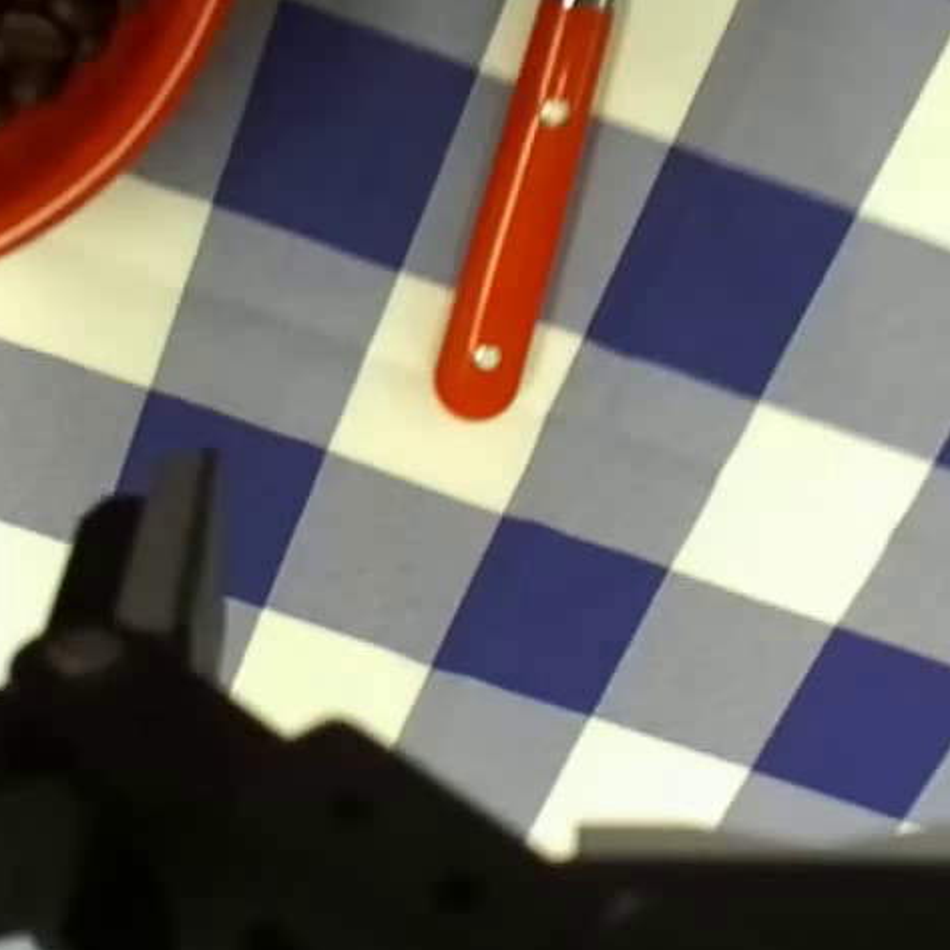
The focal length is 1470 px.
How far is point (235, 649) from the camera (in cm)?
33.9
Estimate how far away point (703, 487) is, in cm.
31.7
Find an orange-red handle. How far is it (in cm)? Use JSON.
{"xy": [515, 238], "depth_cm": 28.6}
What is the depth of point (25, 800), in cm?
11.0
